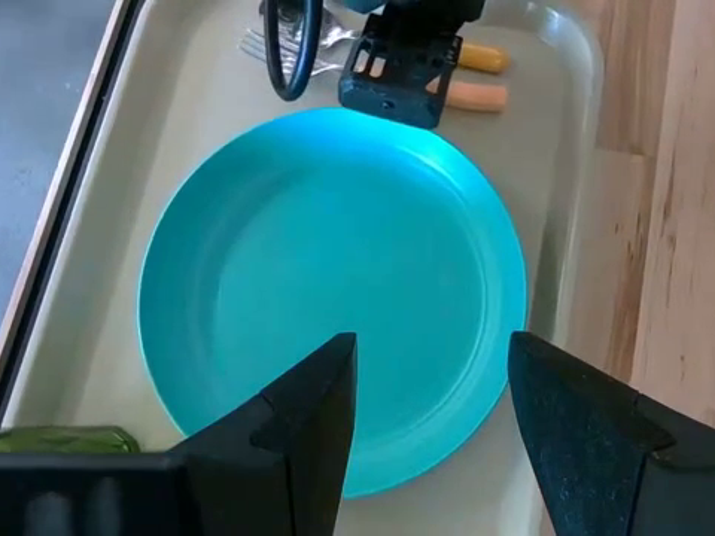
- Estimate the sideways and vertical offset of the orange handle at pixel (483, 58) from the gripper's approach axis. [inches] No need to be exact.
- To center the orange handle at pixel (483, 58) on the tool axis, the gripper moves 2 inches right and 3 inches up.
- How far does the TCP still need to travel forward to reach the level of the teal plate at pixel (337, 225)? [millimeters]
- The teal plate at pixel (337, 225) is 238 millimeters ahead.
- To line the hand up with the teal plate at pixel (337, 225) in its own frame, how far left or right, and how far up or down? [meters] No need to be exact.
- Aligning the claw with the teal plate at pixel (337, 225) in the gripper frame takes 0.05 meters left and 0.03 meters down.
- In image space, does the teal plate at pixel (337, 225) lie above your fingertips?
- Yes.
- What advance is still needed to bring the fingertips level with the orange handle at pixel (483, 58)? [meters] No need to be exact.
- It's 0.30 meters.
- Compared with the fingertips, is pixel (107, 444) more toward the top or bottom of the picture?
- Pixel (107, 444) is closer to the bottom edge than the fingertips.
